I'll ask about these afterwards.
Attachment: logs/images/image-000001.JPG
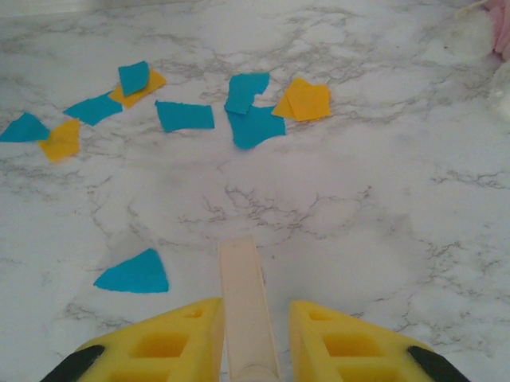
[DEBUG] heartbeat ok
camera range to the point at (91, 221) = 315 mm
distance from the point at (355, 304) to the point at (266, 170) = 155 mm
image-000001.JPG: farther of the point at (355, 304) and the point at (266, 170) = the point at (266, 170)
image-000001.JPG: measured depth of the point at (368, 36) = 420 mm
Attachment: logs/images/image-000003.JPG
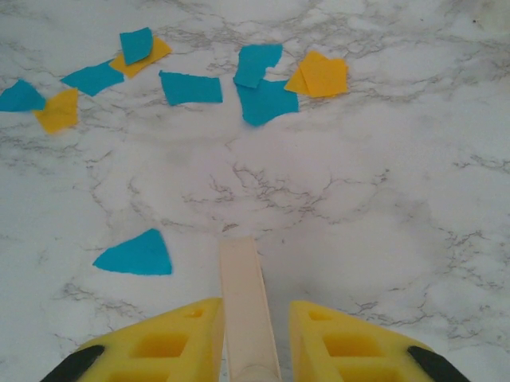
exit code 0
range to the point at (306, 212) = 283 mm
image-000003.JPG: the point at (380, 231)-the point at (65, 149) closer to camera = the point at (380, 231)
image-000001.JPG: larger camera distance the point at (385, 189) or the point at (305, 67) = the point at (305, 67)
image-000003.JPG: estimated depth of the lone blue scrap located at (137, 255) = 272 mm
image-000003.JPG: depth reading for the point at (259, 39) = 373 mm
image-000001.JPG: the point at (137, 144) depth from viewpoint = 355 mm
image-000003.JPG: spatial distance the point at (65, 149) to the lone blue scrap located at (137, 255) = 144 mm
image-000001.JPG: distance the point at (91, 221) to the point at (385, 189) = 297 mm
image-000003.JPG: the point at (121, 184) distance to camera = 302 mm
